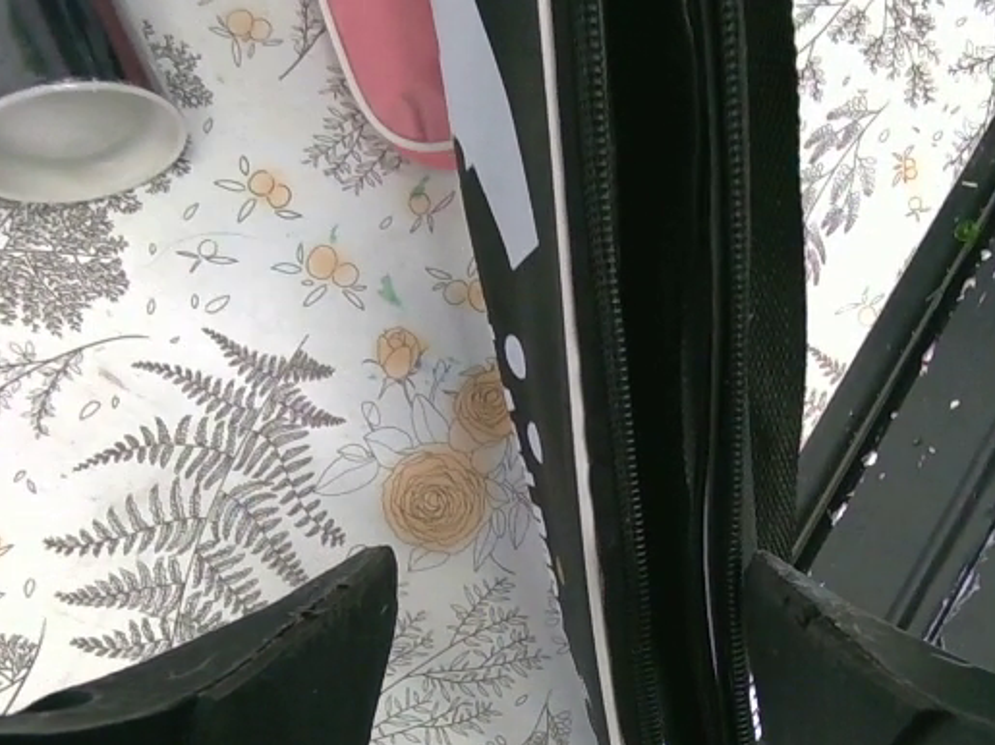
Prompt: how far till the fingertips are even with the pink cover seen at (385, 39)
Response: 19.7 centimetres along the approach axis.

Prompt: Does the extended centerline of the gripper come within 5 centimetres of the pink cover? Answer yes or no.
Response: No.

